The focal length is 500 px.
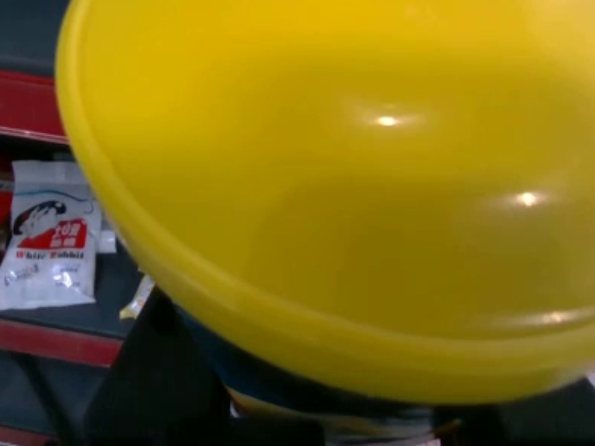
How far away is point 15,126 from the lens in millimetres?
304

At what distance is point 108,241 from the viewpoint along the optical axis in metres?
0.679

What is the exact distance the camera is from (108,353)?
0.640m

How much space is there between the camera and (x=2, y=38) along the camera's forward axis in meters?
0.309

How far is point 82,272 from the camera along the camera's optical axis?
64.6cm

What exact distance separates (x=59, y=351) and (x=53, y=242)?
143 mm

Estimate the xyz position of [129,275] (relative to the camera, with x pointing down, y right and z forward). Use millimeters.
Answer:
(73, -232, 674)

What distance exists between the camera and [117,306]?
64.7 cm

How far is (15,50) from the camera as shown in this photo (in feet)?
0.990

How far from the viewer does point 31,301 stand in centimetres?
63.1

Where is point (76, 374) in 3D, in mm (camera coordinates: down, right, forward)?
(299, -439, 975)

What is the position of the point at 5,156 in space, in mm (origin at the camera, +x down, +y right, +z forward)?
(-106, -465, 766)

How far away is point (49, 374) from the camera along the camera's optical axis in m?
0.970
